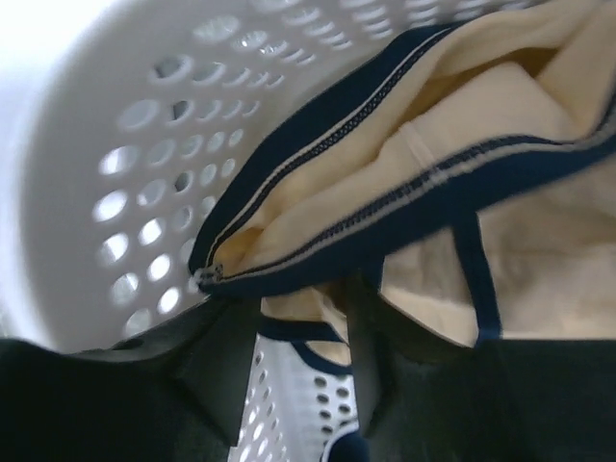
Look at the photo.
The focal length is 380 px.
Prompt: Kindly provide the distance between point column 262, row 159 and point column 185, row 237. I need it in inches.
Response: About 1.4 in.

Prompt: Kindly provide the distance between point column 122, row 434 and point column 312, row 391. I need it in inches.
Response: About 5.9 in.

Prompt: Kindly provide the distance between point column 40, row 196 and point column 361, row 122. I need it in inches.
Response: About 3.4 in.

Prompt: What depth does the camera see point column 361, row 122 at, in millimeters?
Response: About 119 mm.

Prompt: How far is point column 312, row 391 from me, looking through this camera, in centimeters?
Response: About 18.8 cm.

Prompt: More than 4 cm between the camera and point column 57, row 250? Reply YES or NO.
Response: YES.

